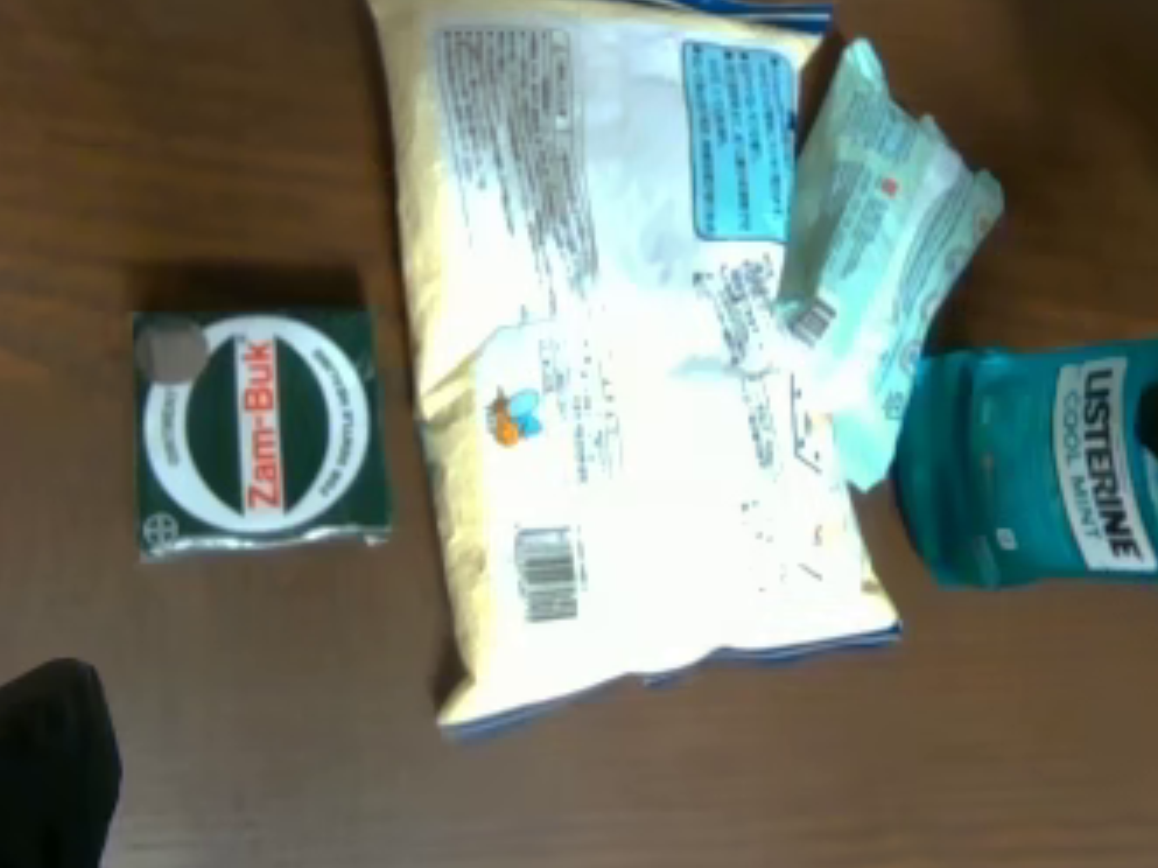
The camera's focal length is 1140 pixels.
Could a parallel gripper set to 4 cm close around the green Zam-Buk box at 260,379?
no
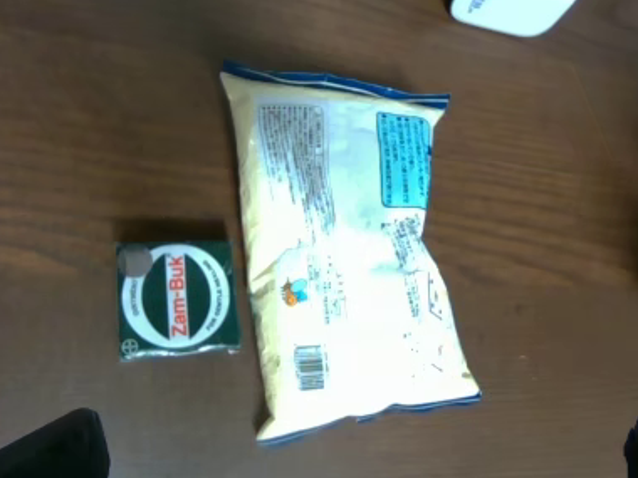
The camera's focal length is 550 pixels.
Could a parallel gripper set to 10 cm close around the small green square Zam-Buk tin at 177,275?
yes
